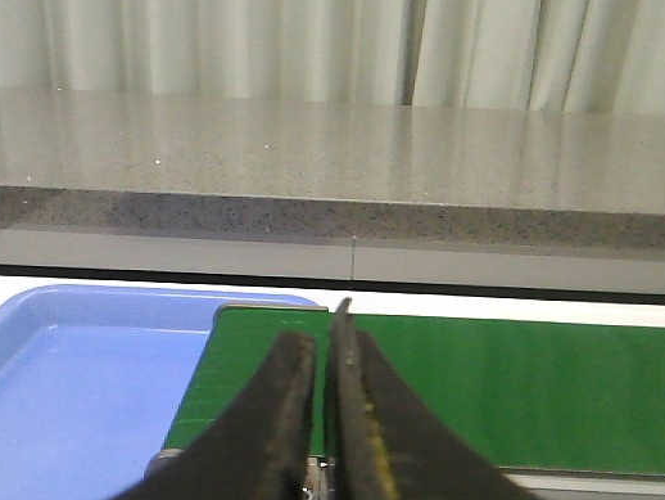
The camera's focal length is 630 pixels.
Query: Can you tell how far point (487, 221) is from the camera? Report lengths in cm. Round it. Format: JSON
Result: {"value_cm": 60}
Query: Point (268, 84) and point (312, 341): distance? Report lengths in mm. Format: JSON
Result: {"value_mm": 1144}
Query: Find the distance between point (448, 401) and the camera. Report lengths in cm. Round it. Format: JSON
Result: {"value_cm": 35}
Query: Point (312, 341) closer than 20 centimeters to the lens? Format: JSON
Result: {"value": true}
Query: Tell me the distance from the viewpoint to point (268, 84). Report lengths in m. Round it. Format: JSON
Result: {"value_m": 1.20}
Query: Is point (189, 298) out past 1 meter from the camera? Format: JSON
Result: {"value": false}
